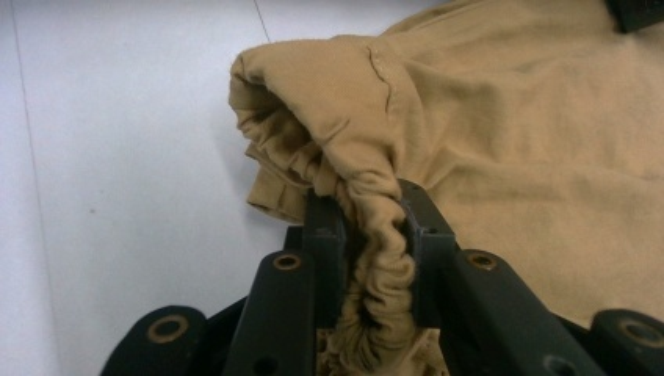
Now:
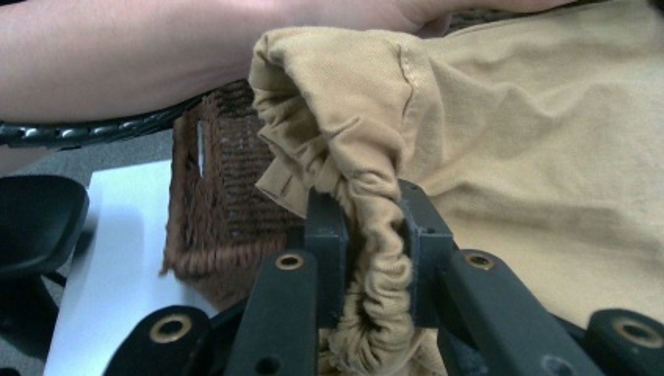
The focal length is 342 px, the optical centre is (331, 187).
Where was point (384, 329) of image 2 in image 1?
moved
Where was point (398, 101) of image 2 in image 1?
moved
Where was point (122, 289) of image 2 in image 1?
out of view
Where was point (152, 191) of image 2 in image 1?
out of view
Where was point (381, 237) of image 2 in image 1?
moved
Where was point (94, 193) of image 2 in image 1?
out of view
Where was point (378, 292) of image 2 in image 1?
moved
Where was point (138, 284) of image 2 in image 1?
out of view
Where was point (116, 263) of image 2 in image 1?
out of view
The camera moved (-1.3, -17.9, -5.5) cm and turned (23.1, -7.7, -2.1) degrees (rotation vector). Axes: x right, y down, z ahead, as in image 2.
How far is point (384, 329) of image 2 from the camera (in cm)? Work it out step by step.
In image 1: it moved, so can't triangulate
Estimated depth ≈ 7.8 cm
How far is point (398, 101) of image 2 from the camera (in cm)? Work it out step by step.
In image 1: it moved, so can't triangulate
Estimated depth ≈ 8.5 cm
